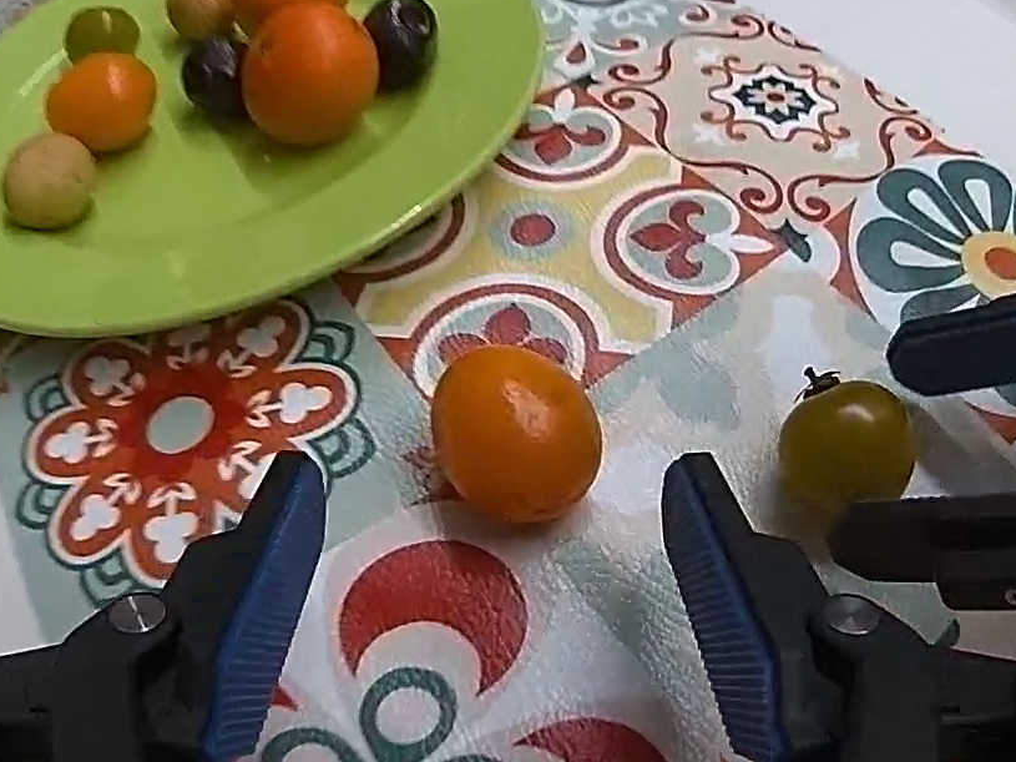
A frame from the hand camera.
closest to lens, the orange fruit near (517,440) or the tan round fruit near (47,176) = orange fruit
width of the orange fruit near (517,440) in scene (centimeters) = 3.1
